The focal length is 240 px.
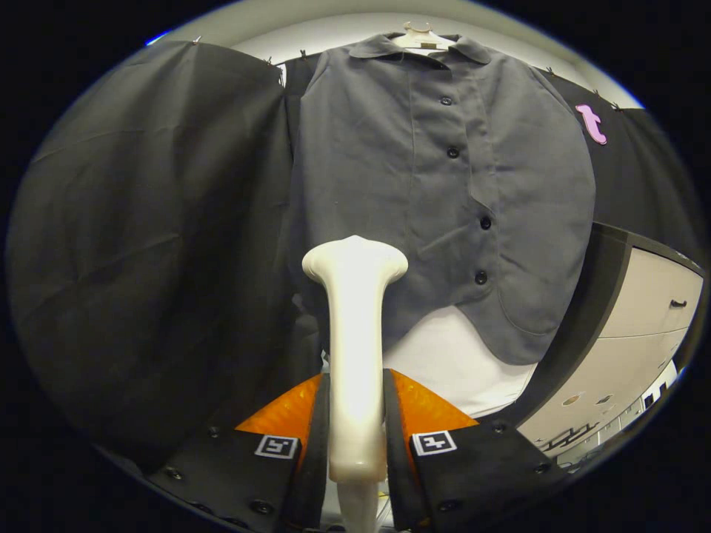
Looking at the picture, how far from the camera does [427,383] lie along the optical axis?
30.0cm

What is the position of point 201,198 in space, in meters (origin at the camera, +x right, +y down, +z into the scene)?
(-0.516, -0.267, 0.667)

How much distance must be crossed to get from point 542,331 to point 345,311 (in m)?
0.285

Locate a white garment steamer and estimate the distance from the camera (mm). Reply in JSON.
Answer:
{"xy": [355, 326], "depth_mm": 143}

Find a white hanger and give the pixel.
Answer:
(422, 36)

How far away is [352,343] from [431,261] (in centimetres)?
19.4

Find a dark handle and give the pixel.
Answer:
[678,304]

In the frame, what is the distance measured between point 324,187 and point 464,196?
0.184 m

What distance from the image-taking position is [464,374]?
0.944 ft

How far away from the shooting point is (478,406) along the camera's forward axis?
27.5 centimetres

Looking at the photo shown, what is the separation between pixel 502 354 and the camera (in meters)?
0.272

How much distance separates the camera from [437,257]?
29.0 centimetres

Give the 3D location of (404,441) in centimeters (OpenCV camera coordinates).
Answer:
(1.8, 7.5, 6.7)

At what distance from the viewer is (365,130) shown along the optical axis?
28.8 cm

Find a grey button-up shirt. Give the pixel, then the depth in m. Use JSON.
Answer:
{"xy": [438, 192], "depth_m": 0.280}

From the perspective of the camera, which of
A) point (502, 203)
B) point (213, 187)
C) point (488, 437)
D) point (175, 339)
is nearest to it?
point (488, 437)

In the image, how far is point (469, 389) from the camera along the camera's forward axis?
0.930ft

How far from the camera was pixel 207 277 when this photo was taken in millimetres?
729

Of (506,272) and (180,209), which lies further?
(180,209)

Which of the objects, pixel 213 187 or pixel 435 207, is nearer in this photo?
pixel 435 207

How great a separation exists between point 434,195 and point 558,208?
180 mm
